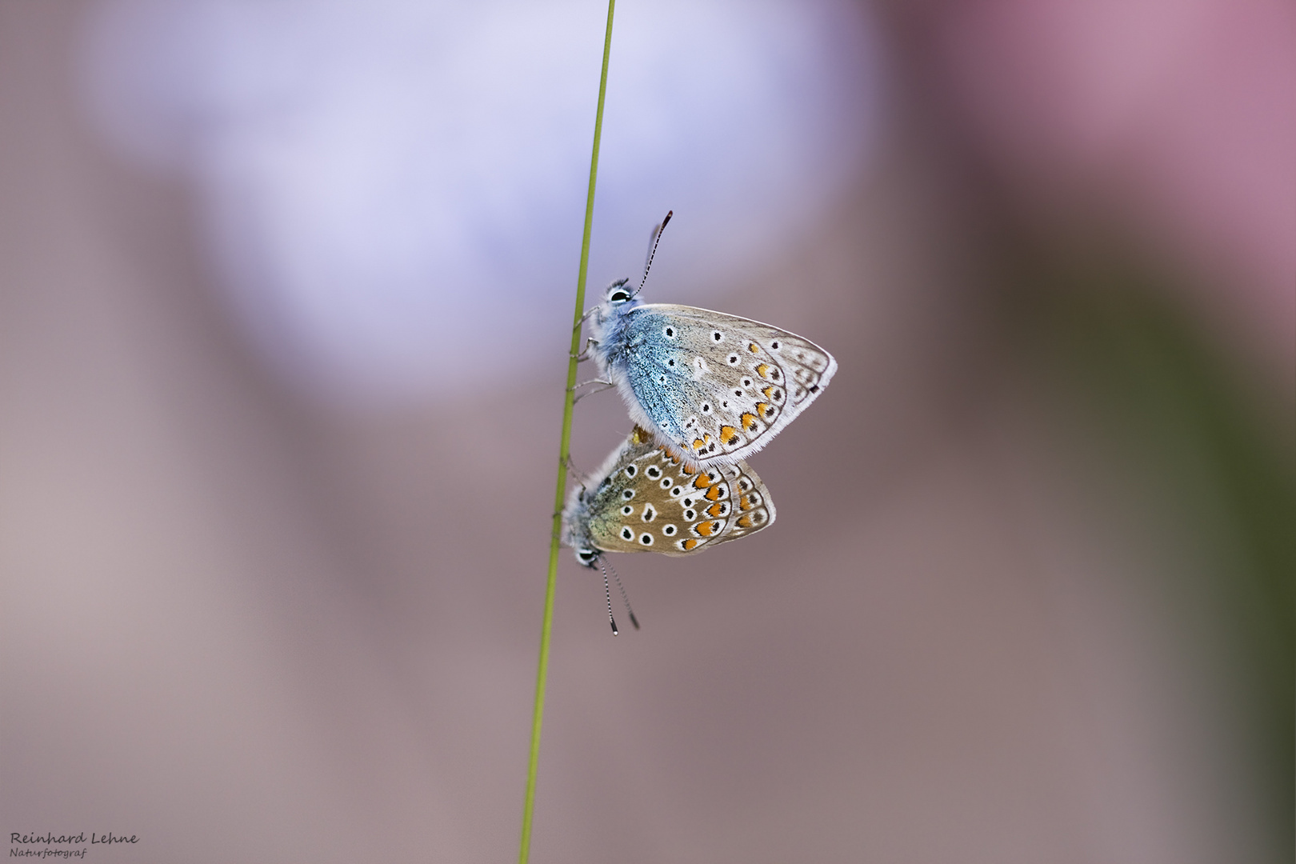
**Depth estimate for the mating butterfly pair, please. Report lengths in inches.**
I'd say 2.5 inches.

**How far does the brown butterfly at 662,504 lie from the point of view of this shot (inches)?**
Around 2.4 inches.

